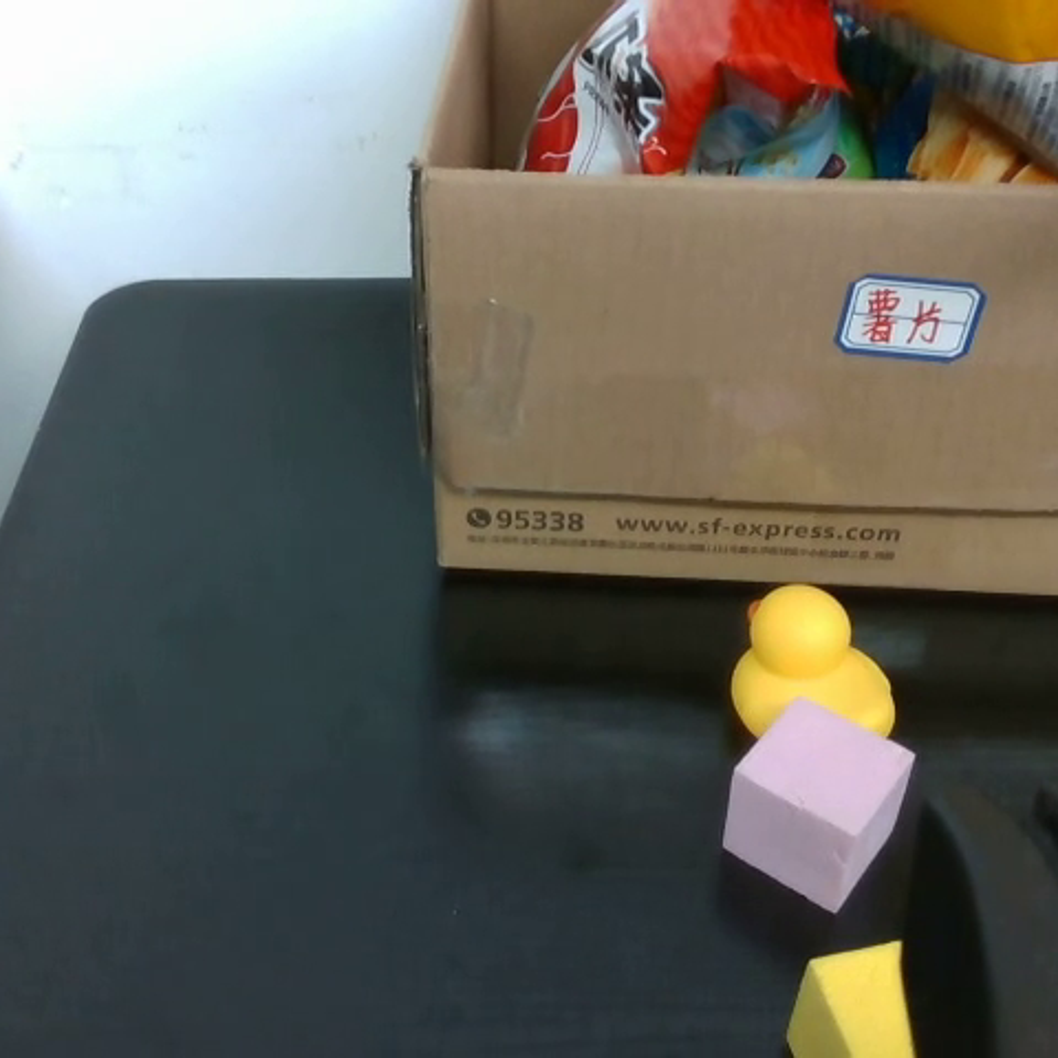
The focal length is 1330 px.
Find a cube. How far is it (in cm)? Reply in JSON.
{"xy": [851, 1015], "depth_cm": 31.3}
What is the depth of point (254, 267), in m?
0.660
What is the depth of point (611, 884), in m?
0.382
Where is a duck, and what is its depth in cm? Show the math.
Location: (803, 655)
Edge pixels: (739, 660), (871, 660)
Size in pixels = 871 - 739 = 132 px
True size ≈ 4.1 cm
Distance = focal length × true size / size in pixels = 1330 × 4.1 / 132 = 41.3 cm
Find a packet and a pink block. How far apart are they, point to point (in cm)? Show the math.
Packet: at (627, 100), depth ≈ 42.1 cm
Pink block: at (818, 787), depth ≈ 36.5 cm
Gap in the image plane ≈ 21.2 cm
Depth gap = 42.1 - 36.5 = 5.6 cm
Total distance = √(gap in the image plane² + depth gap²) = √(21.2² + 5.6²) = 21.9 cm
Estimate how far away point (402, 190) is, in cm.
63.4
